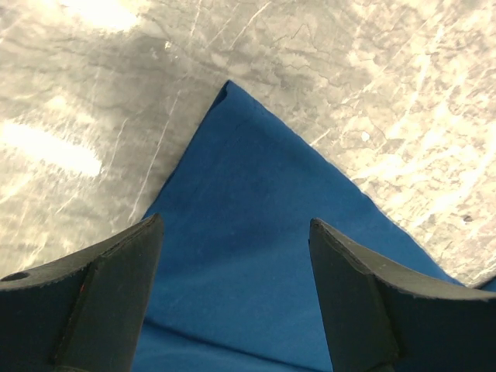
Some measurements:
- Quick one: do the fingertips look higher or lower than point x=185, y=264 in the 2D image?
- higher
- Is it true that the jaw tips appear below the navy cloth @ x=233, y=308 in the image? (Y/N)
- N
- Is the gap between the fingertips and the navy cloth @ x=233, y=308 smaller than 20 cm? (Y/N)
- Y
